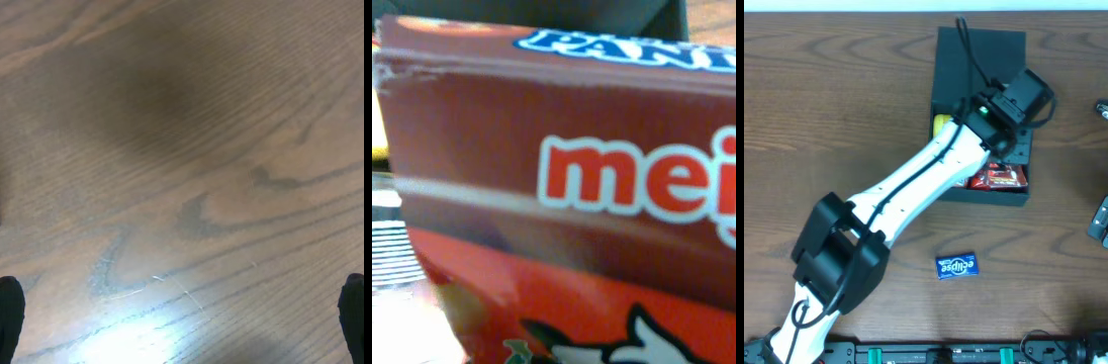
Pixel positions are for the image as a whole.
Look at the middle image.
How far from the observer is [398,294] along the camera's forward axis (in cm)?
14.8

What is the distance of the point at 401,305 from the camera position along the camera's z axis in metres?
0.149

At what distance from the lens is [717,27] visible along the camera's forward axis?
0.687 ft

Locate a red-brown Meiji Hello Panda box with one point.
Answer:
(669, 192)

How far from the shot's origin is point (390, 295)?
0.483 feet

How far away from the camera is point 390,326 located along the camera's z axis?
0.488ft

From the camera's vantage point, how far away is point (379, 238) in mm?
144
